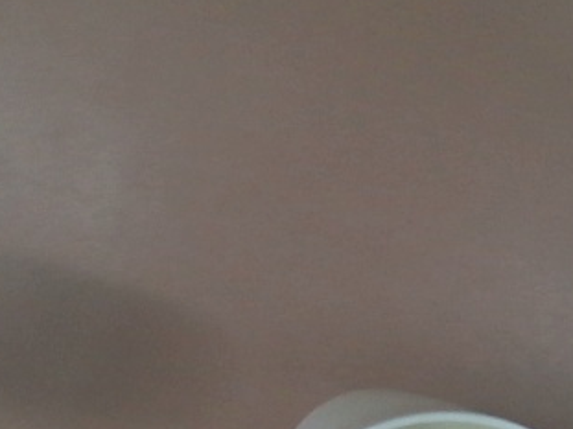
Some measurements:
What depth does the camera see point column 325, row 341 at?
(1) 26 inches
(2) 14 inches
(2) 14 inches
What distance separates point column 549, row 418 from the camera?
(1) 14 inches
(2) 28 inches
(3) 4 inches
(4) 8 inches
(1) 14 inches
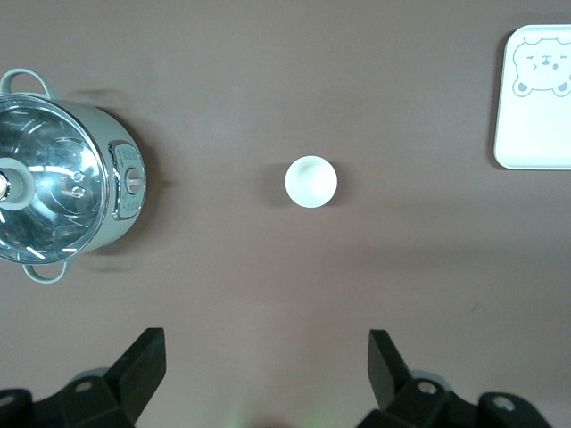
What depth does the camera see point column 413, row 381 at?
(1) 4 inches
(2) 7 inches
(1) 4 inches
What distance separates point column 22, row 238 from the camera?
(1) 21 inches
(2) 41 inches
(1) 21 inches
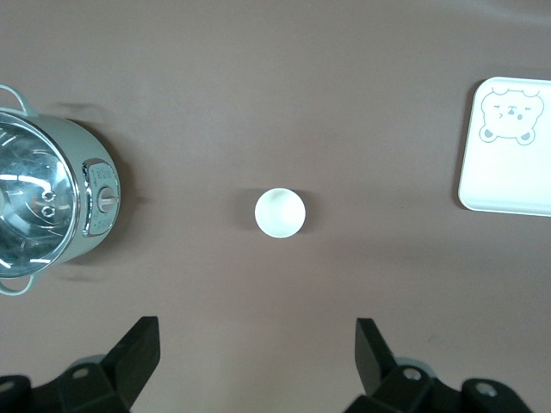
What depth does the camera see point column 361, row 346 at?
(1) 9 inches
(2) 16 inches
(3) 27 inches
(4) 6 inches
(4) 6 inches
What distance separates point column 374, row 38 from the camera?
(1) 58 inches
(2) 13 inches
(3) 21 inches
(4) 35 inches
(3) 21 inches
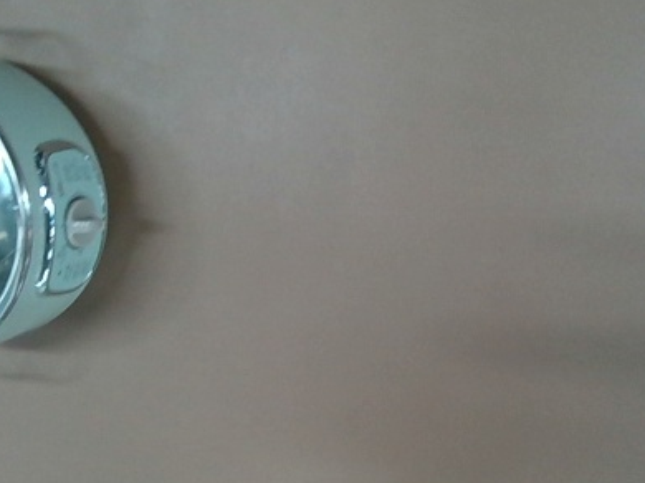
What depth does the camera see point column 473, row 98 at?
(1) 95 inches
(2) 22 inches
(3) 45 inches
(2) 22 inches
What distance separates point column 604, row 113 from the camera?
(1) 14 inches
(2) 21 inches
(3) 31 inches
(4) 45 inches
(2) 21 inches
